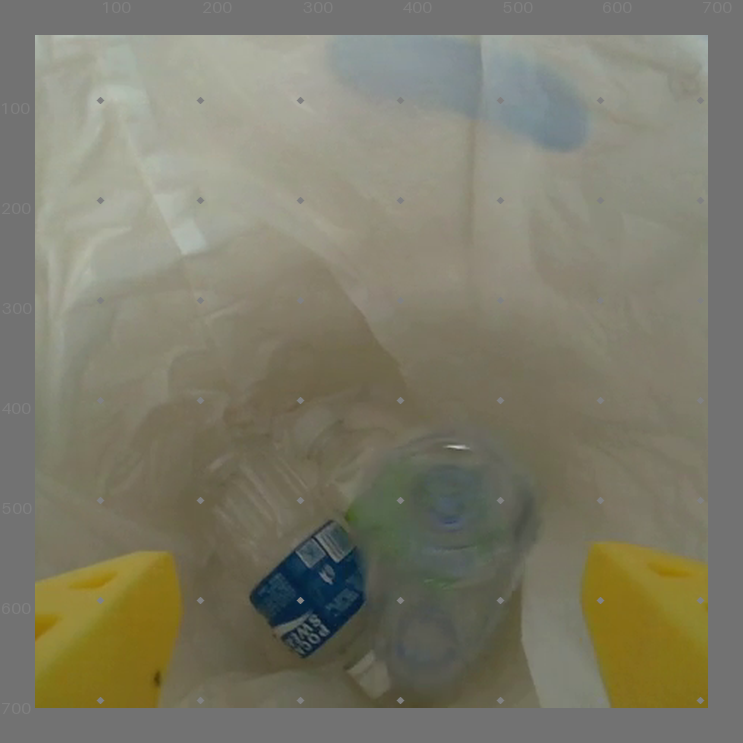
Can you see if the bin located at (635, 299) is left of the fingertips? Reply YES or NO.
NO.
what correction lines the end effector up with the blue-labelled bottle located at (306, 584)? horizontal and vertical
0.036 meters to the left, 0.167 meters down.
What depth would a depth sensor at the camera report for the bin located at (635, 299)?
0.182 meters.
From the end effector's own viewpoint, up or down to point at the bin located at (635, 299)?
Up.
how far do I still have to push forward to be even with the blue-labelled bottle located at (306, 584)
0.154 meters.
